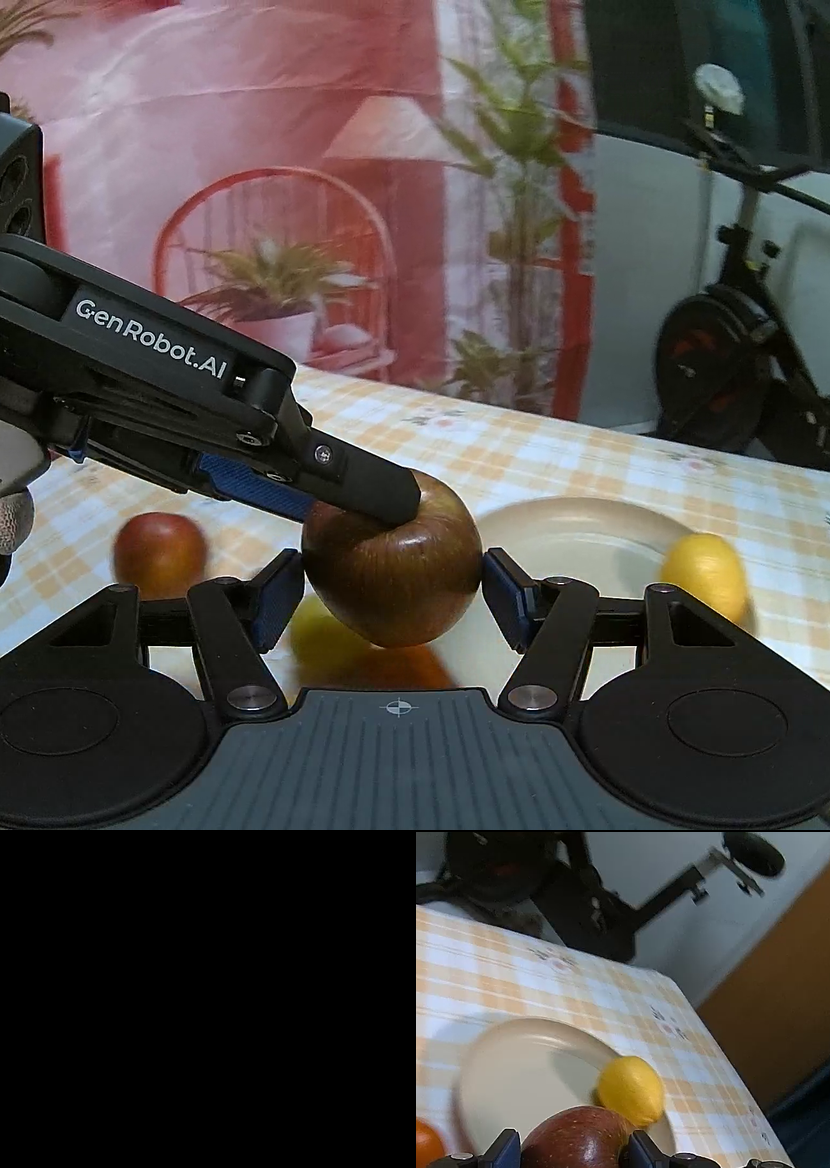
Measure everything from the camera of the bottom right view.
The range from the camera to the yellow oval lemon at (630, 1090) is 323 mm.
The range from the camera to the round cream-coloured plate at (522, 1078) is 311 mm.
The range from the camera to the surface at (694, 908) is 1425 mm.
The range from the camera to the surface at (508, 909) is 1448 mm.
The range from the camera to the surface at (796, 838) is 1235 mm.
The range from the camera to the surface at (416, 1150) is 187 mm.
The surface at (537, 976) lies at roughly 455 mm from the camera.
